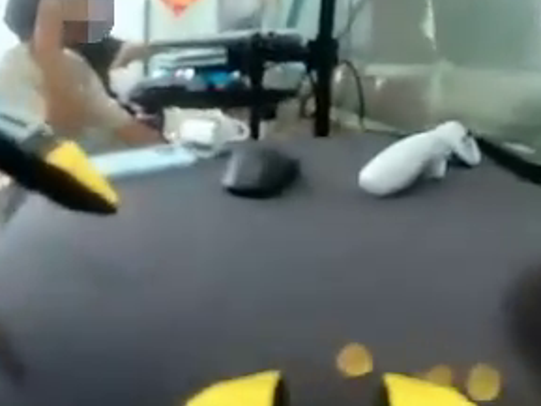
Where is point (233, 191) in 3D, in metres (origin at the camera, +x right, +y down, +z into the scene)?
(-0.034, -0.010, 0.361)

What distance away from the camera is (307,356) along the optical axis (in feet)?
0.536

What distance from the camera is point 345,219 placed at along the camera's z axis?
1.002 feet

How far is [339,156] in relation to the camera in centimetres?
49.6

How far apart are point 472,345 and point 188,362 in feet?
0.430

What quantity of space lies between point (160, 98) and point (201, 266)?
4.819ft

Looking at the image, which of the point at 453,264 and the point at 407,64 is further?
the point at 407,64

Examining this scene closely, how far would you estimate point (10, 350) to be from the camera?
15.4cm

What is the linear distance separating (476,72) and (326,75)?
320 millimetres

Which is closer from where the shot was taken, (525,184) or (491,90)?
(525,184)

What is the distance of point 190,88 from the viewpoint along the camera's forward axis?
1550 millimetres

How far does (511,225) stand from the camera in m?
0.286

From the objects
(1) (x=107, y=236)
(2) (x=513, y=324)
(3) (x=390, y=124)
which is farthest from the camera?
(3) (x=390, y=124)

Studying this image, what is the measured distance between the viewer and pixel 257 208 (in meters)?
0.330

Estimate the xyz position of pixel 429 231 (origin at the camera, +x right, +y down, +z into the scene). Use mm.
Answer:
(121, 22, 283)

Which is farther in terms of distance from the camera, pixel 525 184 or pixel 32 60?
pixel 32 60

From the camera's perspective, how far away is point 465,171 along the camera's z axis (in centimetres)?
44.3

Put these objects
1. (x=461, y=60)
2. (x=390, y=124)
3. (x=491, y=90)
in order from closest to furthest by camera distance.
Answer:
(x=491, y=90)
(x=461, y=60)
(x=390, y=124)

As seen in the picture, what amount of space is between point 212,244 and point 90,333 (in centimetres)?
11.2

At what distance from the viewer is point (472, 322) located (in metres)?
0.176

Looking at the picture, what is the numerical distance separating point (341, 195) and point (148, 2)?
4037mm

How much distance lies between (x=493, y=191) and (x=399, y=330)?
269mm

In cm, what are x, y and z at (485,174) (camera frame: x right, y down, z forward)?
(25.9, -3.4, 42.5)
